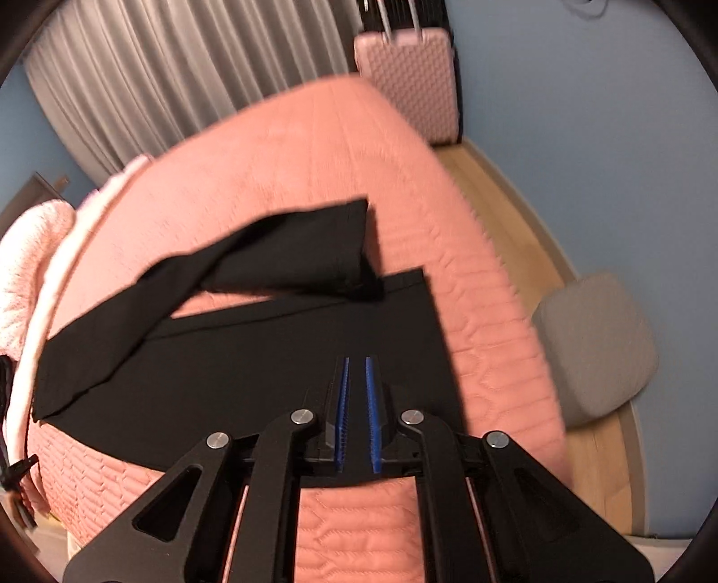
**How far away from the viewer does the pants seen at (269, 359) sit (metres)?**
The pants seen at (269, 359) sits about 0.209 m away.

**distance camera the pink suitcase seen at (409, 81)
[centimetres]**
Approximately 94.9 cm.

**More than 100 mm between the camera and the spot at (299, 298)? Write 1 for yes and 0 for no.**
1

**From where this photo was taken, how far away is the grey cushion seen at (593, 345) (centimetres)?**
39.4 cm from the camera.

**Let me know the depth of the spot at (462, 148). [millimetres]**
I'd estimate 1256 mm.

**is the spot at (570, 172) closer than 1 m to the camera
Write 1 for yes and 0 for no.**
1

